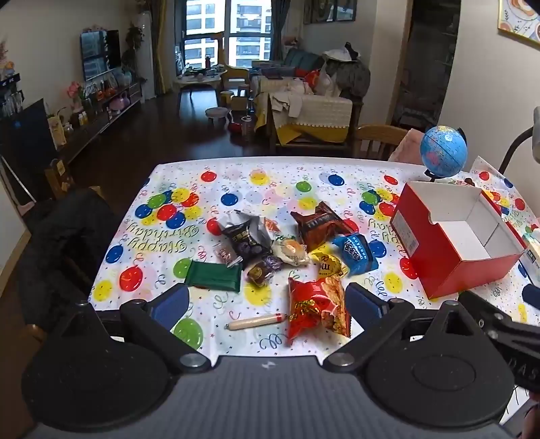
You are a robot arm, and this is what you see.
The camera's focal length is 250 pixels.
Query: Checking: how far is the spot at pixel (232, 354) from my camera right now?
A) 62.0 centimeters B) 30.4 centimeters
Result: B
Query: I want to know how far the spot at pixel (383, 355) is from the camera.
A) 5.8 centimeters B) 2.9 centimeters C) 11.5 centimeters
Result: A
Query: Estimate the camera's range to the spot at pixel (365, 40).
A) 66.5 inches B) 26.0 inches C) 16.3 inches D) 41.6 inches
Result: A
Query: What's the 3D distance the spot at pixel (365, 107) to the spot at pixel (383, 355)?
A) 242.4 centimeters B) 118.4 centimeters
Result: A
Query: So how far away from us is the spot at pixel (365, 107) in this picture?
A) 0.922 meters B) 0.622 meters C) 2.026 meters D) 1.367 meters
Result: C
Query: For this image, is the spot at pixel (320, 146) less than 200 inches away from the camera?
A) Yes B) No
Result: A
